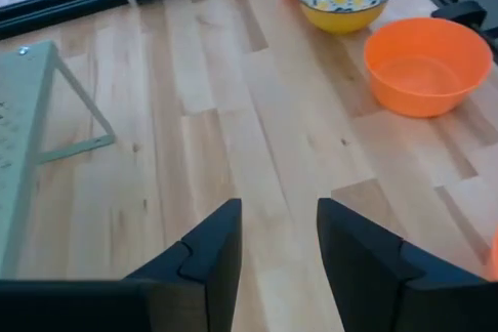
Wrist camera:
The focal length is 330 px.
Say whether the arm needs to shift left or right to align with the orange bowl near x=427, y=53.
Right
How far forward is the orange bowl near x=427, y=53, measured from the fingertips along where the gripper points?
About 11.9 inches
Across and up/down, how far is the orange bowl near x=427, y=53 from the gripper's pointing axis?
7.6 inches to the right and 1.5 inches up
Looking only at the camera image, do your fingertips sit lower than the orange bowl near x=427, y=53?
Yes
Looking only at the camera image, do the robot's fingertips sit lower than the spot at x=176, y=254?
No
